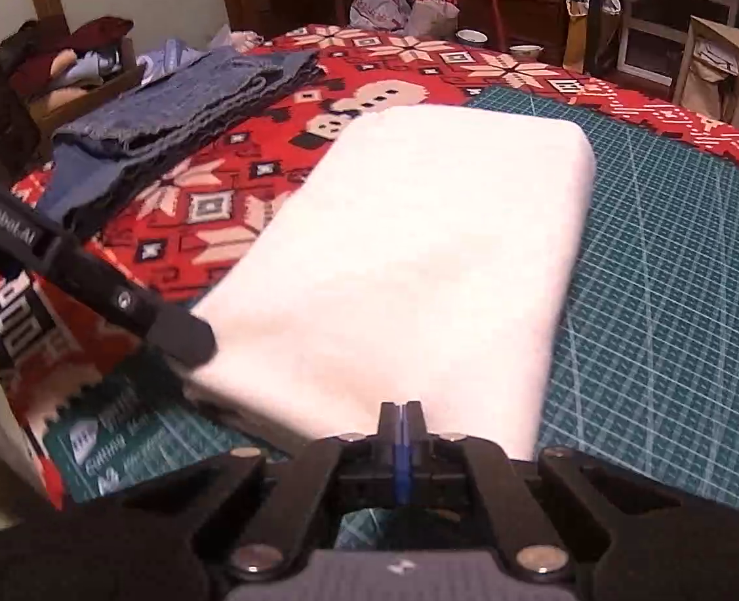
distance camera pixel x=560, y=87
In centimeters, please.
Maybe 41.3 centimeters.
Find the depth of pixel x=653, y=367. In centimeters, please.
The camera is 19.5 centimeters from pixel x=653, y=367.
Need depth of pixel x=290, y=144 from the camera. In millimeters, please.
I'd say 370 millimeters.
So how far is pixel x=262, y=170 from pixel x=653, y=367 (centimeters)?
About 28.9 centimeters, straight-line.
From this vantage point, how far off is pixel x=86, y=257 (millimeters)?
155 millimeters from the camera.
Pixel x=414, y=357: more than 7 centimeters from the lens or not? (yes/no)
Yes.
